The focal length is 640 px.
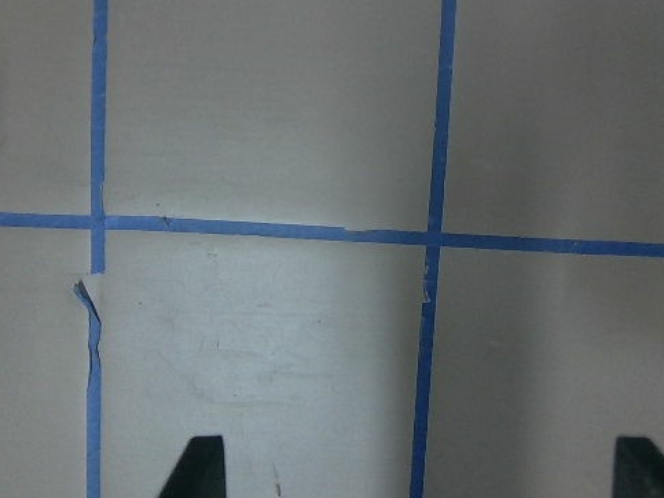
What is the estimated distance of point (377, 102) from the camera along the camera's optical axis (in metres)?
0.441

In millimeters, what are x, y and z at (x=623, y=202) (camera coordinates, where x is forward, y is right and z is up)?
(442, 207, 33)

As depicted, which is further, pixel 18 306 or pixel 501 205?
pixel 18 306

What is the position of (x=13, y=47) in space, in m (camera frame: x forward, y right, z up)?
(0.449, -0.222, 0.140)

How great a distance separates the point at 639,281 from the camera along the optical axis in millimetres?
449

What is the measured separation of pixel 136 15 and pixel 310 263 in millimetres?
209

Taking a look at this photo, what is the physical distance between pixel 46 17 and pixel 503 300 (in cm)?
37.8

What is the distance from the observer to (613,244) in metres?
0.446

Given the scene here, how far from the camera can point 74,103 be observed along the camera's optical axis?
453mm

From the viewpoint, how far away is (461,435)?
1.548ft

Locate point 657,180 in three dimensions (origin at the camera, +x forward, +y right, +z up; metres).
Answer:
(0.438, 0.230, 0.048)

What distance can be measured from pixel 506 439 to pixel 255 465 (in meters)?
0.187

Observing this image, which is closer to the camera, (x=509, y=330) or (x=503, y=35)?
(x=503, y=35)

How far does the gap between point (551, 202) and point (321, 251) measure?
0.168 m

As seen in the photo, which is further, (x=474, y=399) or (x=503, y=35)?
(x=474, y=399)

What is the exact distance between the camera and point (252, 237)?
0.459 meters

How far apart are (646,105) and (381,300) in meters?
0.232

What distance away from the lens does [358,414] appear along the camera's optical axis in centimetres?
47.4

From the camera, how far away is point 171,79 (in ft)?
1.466

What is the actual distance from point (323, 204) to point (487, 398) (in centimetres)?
18.6

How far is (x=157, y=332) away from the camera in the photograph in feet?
1.551
